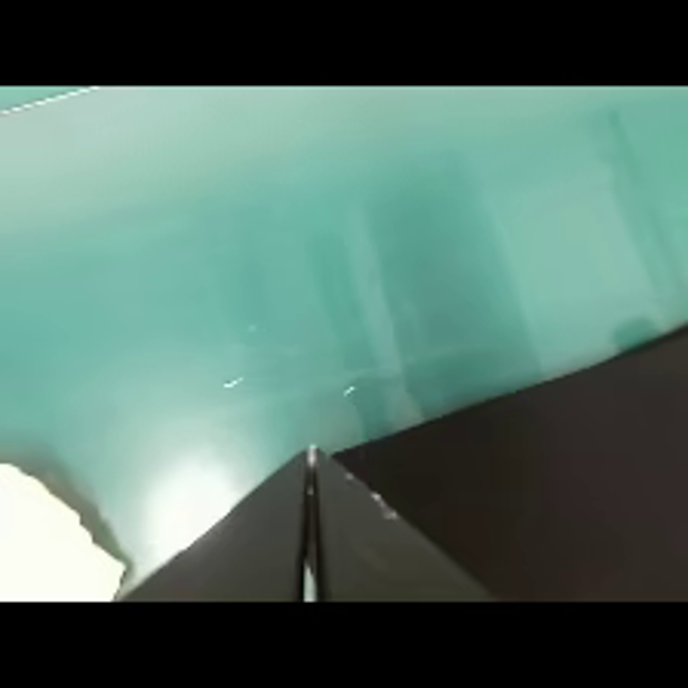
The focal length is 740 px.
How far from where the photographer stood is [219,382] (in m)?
0.491

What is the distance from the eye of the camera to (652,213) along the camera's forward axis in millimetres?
517

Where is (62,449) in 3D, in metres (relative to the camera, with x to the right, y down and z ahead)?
(-0.168, 0.061, 0.480)

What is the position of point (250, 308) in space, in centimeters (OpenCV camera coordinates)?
(-4.8, -3.2, 50.4)

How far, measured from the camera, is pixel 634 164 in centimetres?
52.7

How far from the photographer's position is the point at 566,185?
1.717 feet

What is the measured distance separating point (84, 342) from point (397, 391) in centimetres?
21.3

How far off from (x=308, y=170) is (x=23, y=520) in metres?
0.305

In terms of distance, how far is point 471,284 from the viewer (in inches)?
19.91

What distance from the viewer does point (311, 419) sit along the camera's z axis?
0.484 metres

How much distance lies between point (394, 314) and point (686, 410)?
195mm

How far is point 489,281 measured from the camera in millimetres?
506

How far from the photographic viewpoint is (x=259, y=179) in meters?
0.528

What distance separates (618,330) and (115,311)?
34.1cm

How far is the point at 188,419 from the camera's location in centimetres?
48.5

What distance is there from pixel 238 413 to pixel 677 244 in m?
0.323

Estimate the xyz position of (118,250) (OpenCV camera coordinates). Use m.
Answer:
(-0.141, -0.074, 0.515)

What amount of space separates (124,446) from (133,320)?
0.086 meters
